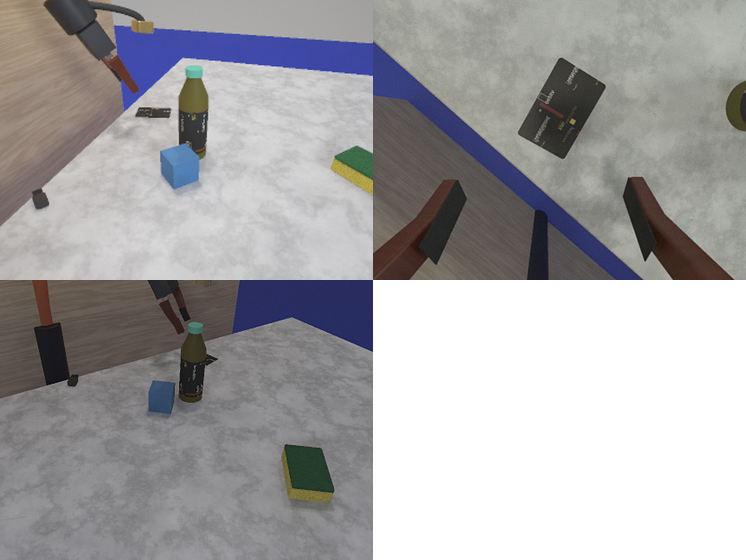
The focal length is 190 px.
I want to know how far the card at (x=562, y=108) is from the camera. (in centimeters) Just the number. 18.8
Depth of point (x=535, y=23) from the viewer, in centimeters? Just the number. 17.9
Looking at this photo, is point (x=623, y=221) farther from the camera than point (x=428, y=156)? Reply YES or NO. NO
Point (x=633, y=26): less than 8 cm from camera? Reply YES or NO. NO
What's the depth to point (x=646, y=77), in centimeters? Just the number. 19.2
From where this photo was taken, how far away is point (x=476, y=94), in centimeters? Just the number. 18.2
